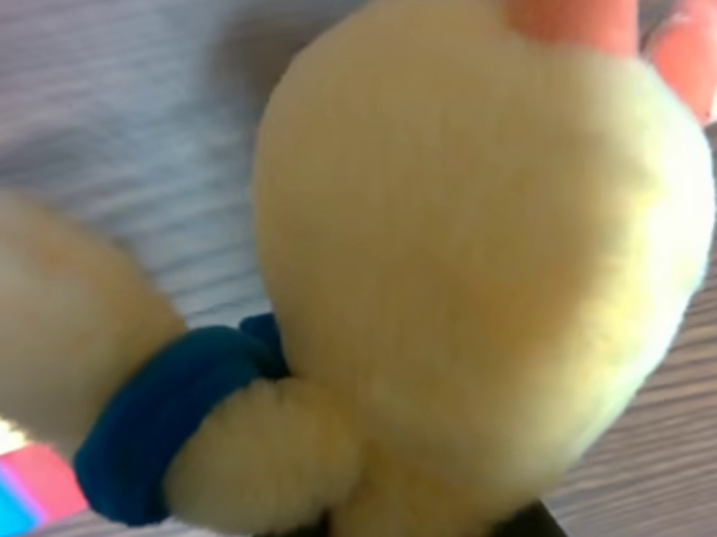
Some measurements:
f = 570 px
Between pixel [243, 48] and the pale plush toy at [481, 226], the one more in the foreground is the pale plush toy at [481, 226].
Between pixel [629, 506] and pixel [636, 203], the one more in the foreground is pixel [636, 203].
Going straight from pixel [243, 48] to the pale plush toy at [481, 226] covers 116 mm.
The distance from the camera to pixel [564, 282] is 67 mm.
Straight-line distance, pixel [629, 506] to pixel [448, 233]: 236 mm.
In this image, the depth of pixel [448, 233] is roughly 70 mm.
The real-world distance between pixel [636, 203] and pixel [564, 282] is approximately 14 mm.
The camera is separated from pixel [555, 337] by 67 mm.
